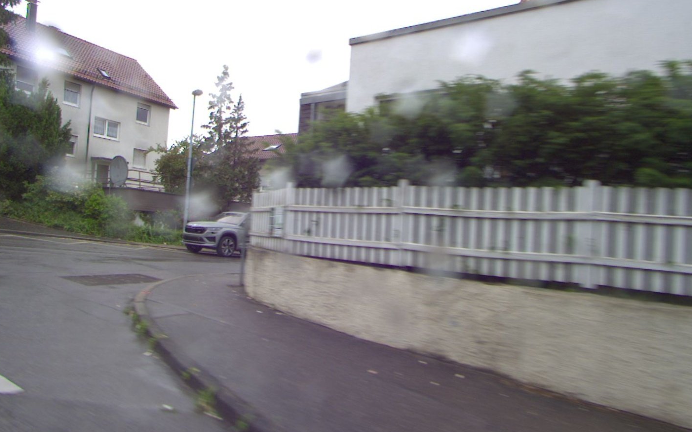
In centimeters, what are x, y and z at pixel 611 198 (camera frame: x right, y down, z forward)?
(234, -15, 447)

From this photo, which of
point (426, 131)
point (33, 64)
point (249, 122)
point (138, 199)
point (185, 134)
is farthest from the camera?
point (33, 64)

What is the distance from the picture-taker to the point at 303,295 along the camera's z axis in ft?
20.1

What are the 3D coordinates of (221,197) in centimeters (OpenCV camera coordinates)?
(-564, -81, 2138)

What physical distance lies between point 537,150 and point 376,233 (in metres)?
1.92

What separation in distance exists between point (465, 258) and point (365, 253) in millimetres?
1172

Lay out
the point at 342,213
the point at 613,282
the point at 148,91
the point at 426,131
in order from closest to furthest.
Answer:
the point at 613,282, the point at 426,131, the point at 342,213, the point at 148,91

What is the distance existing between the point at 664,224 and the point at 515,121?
1485 mm

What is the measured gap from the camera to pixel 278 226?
268 inches

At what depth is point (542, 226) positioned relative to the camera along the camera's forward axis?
4852mm

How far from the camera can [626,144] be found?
15.0 feet

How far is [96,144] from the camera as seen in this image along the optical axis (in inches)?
1175

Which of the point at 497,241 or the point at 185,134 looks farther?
the point at 185,134

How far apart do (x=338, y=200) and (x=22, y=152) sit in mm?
15423

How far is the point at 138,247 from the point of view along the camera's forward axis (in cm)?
1509

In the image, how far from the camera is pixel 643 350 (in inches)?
169

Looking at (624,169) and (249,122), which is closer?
(624,169)

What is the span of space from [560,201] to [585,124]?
776mm

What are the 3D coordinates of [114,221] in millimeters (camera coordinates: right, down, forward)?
(-8350, 193, 16741)

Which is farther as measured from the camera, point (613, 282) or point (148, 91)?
point (148, 91)

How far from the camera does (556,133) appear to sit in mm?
4778

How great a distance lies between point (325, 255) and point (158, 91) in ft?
110

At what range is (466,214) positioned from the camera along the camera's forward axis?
507 cm
